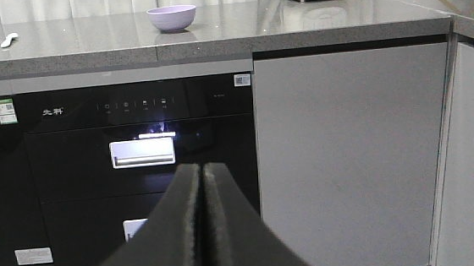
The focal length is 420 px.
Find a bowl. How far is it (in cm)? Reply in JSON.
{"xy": [175, 18], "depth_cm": 108.1}
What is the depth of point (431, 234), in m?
1.221
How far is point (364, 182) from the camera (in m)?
1.116
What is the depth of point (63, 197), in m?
1.140
